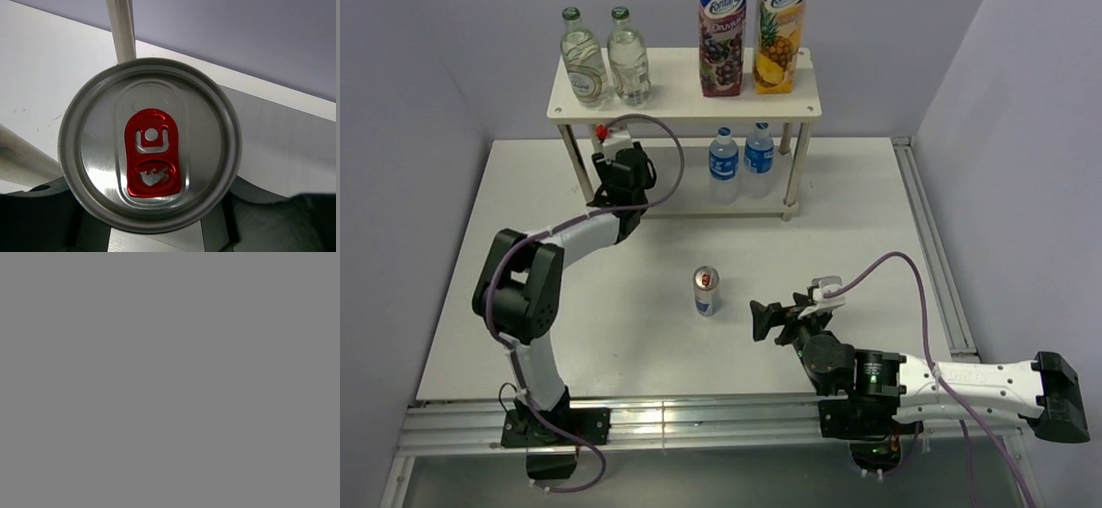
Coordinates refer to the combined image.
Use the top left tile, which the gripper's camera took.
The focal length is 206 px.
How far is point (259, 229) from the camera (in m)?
0.052
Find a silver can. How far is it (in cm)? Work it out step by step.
Location: (150, 158)
Endpoints: (64, 176), (235, 115)
Apparent span = √((235 - 64)² + (176 - 115)²) = 182 px
Physical span ≈ 6.6 cm
Distance = focal length · physical span / apparent span = 206 · 6.6 / 182 = 7.5 cm
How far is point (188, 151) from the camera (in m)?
0.075
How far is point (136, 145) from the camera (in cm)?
7.5
